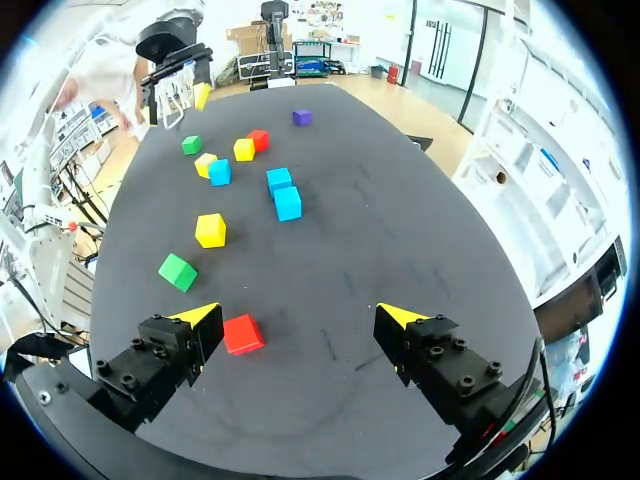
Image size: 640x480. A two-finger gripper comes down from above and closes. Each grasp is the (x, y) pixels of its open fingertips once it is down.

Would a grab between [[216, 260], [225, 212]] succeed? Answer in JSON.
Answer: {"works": true}

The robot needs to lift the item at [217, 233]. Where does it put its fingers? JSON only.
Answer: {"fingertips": [[213, 213], [214, 261]]}

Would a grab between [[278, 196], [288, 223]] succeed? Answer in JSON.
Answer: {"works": true}

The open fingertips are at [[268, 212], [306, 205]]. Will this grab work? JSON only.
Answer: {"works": true}

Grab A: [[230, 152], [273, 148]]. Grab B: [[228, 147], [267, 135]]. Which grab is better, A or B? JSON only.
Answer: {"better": "A", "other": "slips"}

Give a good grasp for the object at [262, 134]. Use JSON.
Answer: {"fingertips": [[231, 155], [272, 142]]}

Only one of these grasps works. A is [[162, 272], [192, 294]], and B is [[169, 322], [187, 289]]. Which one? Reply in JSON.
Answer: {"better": "A", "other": "finger_hits_object"}

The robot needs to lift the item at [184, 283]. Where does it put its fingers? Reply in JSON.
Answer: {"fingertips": [[172, 291], [190, 261]]}

